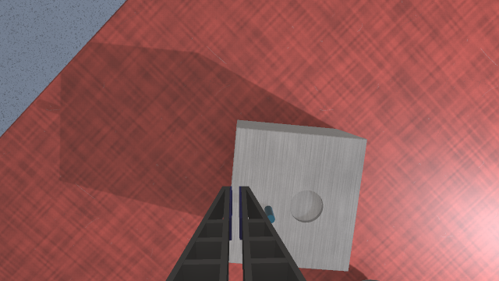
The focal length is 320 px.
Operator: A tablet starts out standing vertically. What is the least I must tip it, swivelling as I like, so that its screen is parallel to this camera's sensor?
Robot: around 82°
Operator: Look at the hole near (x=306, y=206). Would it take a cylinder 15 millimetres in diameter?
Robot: yep
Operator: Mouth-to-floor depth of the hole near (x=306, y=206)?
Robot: around 4 millimetres
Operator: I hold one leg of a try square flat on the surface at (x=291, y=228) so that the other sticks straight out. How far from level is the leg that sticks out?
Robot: around 90°
